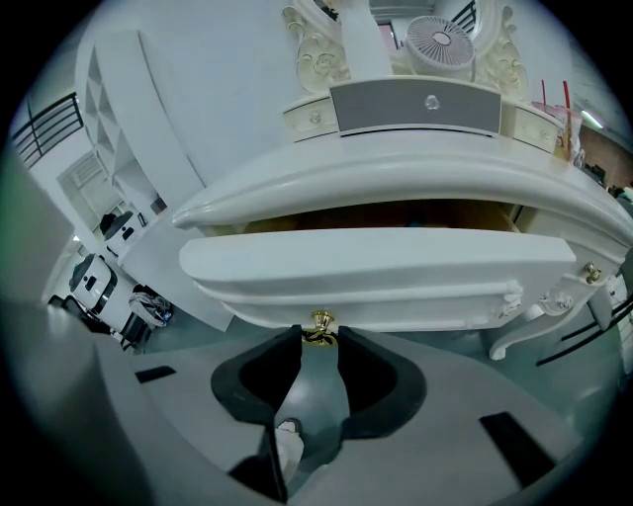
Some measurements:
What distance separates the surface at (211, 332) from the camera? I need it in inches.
34.5 in
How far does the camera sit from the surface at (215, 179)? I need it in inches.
25.3 in
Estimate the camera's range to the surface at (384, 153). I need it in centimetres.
7.8 cm
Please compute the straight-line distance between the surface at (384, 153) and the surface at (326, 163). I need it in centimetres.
3.7 cm
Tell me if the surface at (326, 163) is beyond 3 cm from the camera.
yes
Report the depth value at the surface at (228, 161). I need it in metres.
0.556 m
